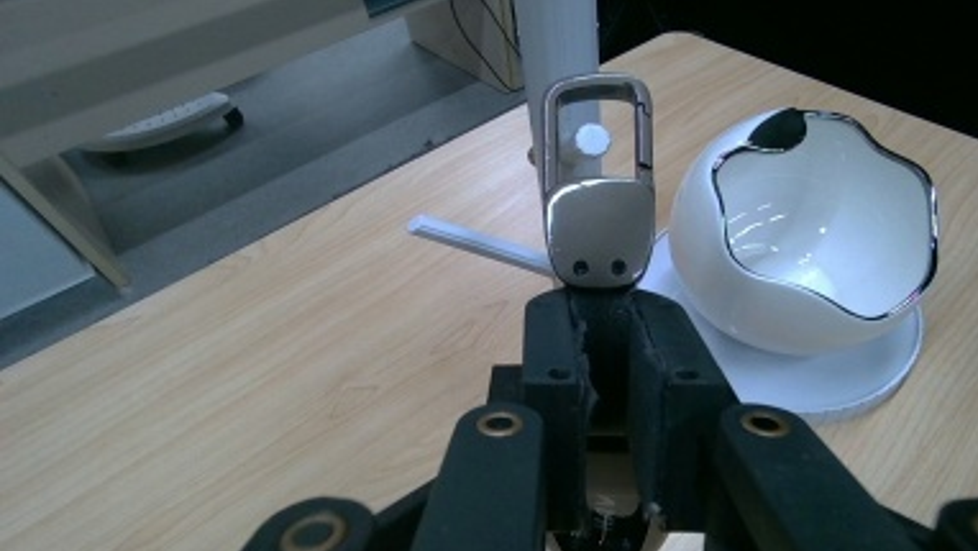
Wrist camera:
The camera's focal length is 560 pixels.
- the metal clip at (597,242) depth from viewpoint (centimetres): 11.1
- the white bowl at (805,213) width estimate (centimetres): 13.5
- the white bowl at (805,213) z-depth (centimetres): 33.4
